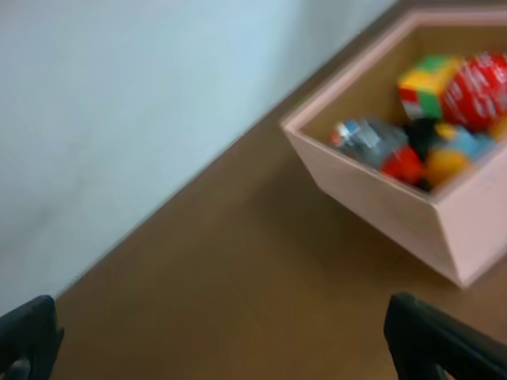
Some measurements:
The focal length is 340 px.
From the current fingertip position, the ball near (489, 90) is reached by moving 22.7 centimeters right, 2.2 centimeters up and 23.1 centimeters forward.
With respect to the fingers, the multicoloured puzzle cube is located on the right.
The along-axis distance from the fingertips to the multicoloured puzzle cube works out to 30.1 centimeters.
Measured in the wrist cam image, the multicoloured puzzle cube's vertical distance from the end effector's aim line is 1.6 centimeters up.
